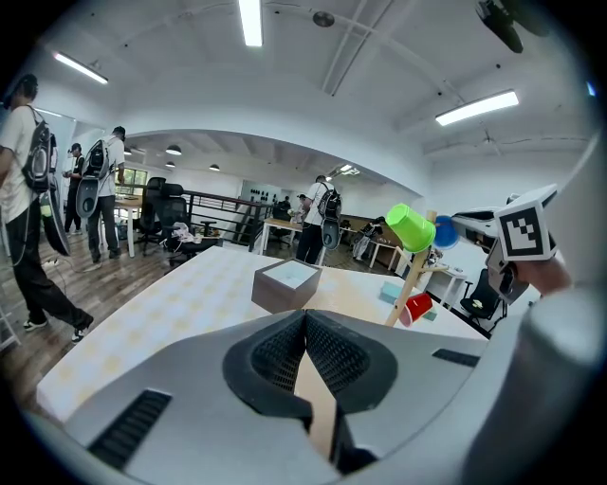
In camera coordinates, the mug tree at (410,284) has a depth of two hundred sixty-one millimetres.
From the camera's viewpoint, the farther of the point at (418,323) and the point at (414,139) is the point at (414,139).
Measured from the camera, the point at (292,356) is eighty-seven millimetres away.
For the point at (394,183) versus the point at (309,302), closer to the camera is the point at (309,302).
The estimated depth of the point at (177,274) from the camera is three hundred eighty-five millimetres.
